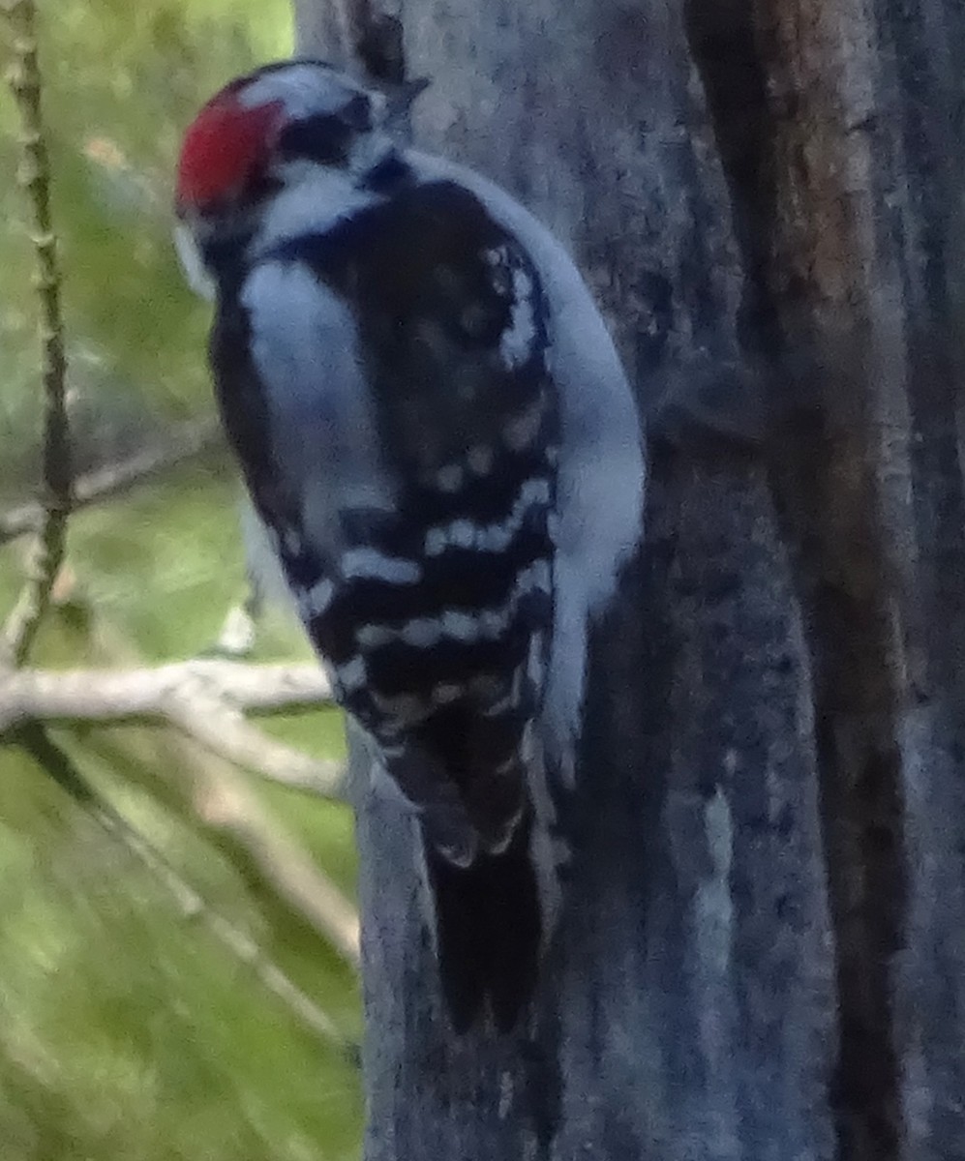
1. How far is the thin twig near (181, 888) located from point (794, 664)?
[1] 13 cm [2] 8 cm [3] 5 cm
1
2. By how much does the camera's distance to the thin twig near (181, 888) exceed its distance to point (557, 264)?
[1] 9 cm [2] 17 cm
1
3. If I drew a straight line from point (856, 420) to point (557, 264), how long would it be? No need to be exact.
4 cm
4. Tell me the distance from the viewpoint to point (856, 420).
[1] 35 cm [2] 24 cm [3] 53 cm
2
